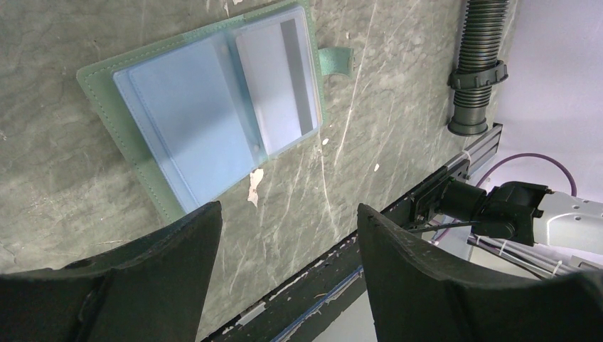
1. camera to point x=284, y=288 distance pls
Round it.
32 cm
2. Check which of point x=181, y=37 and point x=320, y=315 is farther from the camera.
Point x=320, y=315
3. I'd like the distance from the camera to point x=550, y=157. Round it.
64 cm
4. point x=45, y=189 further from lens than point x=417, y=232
No
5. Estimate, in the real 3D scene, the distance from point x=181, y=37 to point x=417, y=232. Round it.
45 cm
